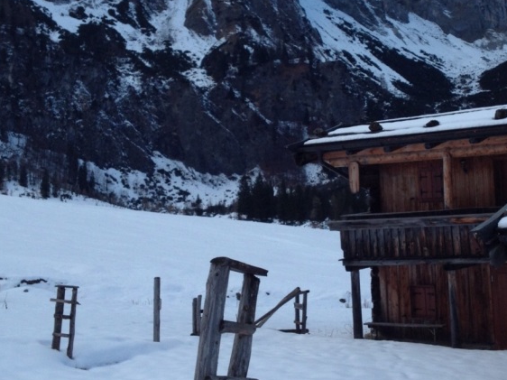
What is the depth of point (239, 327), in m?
5.867
